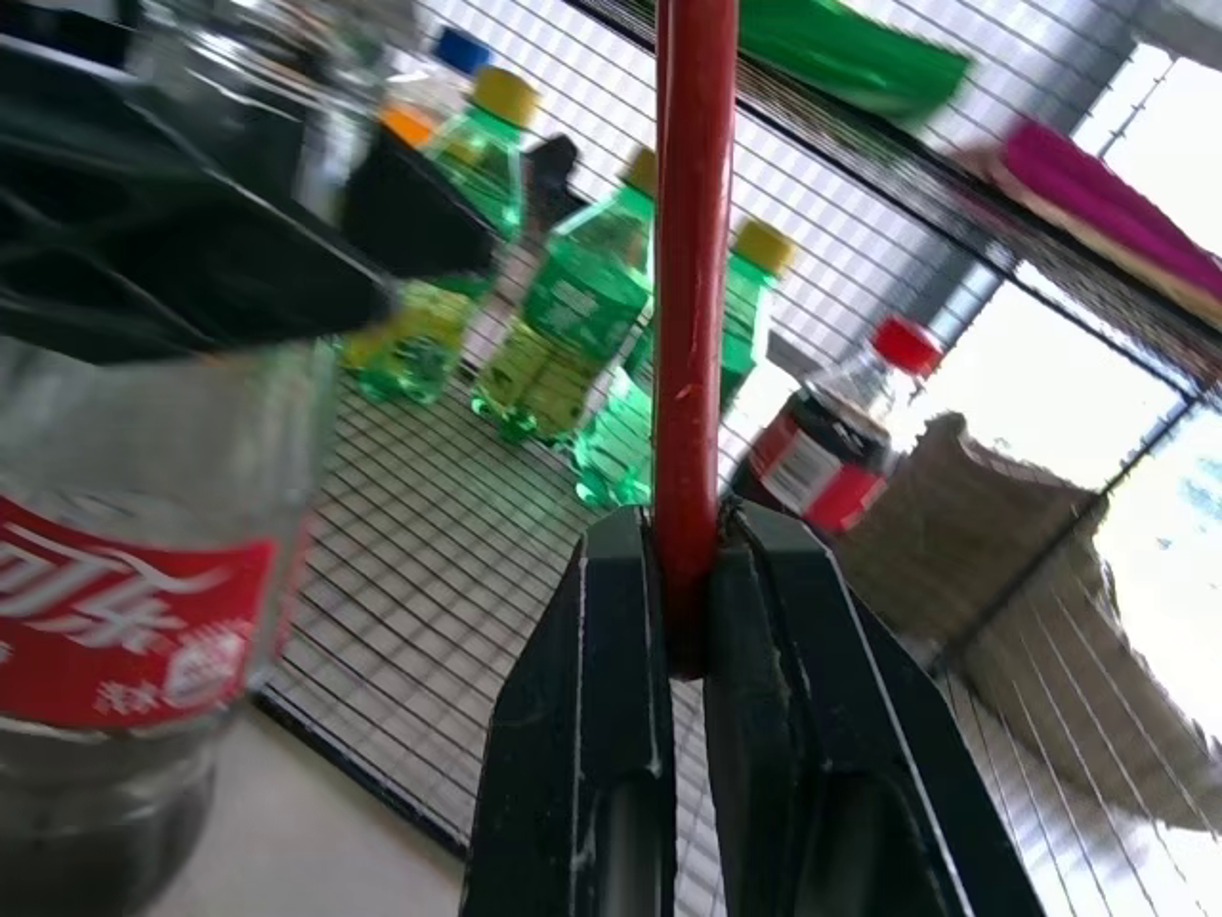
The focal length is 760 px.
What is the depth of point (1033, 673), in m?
0.412
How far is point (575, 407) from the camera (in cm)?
38.1
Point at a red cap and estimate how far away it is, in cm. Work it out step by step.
Pixel: (905, 344)
Opposite edges: (876, 330), (938, 361)
Size in the image = √((938 - 876)² + (361 - 330)²) = 69 px
Actual size ≈ 2.9 cm
Distance = focal length × actual size / size in the image = 760 × 2.9 / 69 = 31.9 cm
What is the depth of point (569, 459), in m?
0.419
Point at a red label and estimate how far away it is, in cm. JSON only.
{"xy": [121, 635], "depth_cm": 10.9}
